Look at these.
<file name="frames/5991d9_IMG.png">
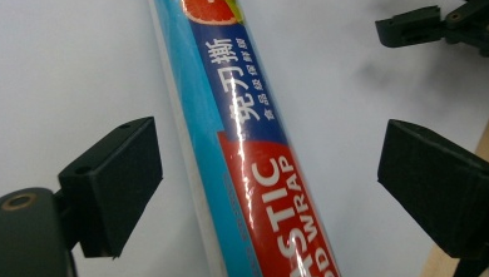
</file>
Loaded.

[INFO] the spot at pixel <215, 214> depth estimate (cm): 11.9
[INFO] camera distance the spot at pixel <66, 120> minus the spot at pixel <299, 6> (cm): -6.3
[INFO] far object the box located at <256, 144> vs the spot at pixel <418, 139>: box located at <256, 144>
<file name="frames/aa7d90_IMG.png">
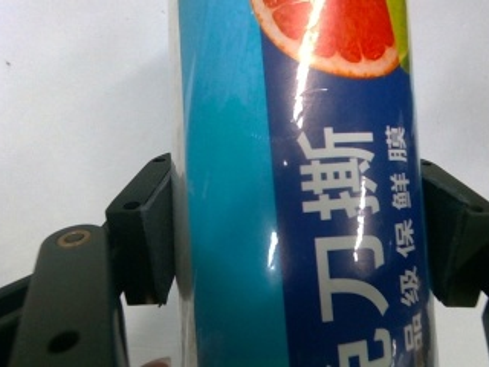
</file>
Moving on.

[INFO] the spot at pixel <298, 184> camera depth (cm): 6.7
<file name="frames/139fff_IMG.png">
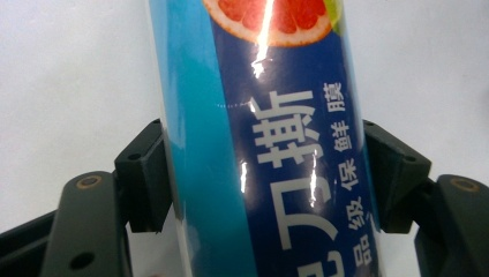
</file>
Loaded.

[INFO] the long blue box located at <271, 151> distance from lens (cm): 4.9
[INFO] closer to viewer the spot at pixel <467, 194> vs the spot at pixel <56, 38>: spot at pixel <467, 194>
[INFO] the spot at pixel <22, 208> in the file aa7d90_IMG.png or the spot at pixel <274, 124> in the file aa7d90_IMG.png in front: spot at pixel <274, 124> in the file aa7d90_IMG.png
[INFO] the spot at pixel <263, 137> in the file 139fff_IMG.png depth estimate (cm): 4.9
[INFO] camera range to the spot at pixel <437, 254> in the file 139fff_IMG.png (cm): 6.3
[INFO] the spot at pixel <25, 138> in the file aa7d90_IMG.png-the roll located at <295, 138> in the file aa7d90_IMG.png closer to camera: roll located at <295, 138> in the file aa7d90_IMG.png
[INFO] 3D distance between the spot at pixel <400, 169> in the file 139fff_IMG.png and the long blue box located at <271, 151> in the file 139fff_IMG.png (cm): 4.6
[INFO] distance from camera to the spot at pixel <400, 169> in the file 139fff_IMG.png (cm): 7.1
